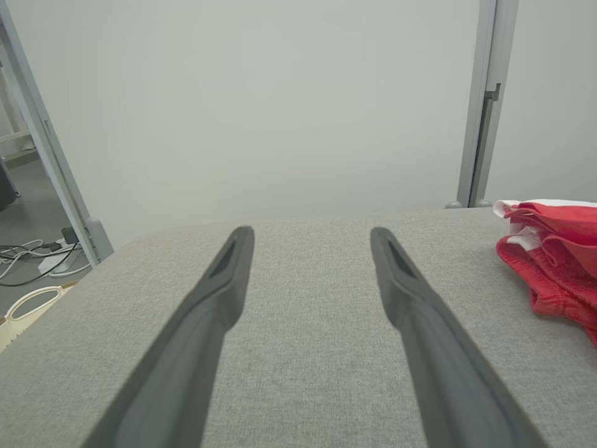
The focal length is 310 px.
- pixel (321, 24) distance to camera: 57.7 centimetres.
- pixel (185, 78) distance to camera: 66.0 centimetres.
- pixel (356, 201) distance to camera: 74.5 centimetres.
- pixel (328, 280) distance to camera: 31.0 centimetres.
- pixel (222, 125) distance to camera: 70.0 centimetres.
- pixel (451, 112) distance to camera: 61.8 centimetres.
